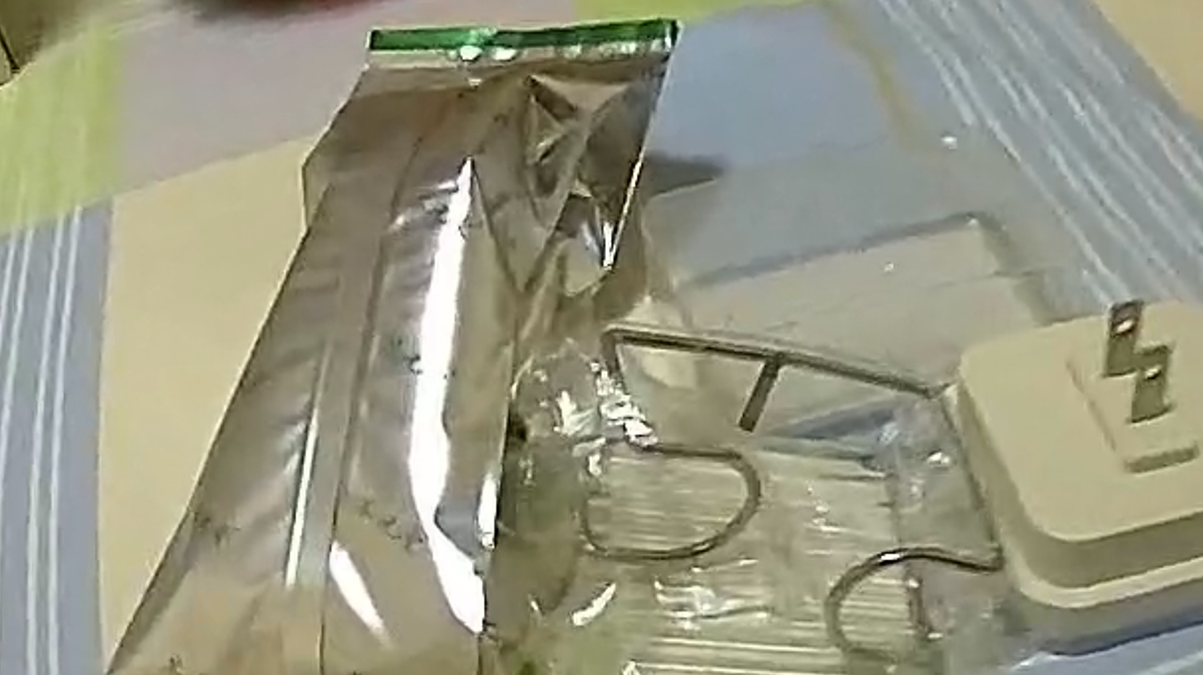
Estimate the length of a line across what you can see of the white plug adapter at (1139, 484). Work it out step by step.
Actual span ≈ 6.1 cm
Edge pixels: (1093, 316), (1177, 623)
Span in pixels = √((1177 − 1093)² + (623 − 316)²) = 318 px
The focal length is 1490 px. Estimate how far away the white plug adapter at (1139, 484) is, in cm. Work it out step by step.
Depth = focal length × actual span / span in pixels = 1490 × 6.1 / 318 = 28.6 cm
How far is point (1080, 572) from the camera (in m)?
0.260
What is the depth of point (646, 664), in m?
0.258
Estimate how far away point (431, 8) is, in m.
0.434
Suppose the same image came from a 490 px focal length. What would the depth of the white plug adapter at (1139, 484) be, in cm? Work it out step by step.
Depth = focal length × actual span / span in pixels = 490 × 6.1 / 318 = 9.4 cm
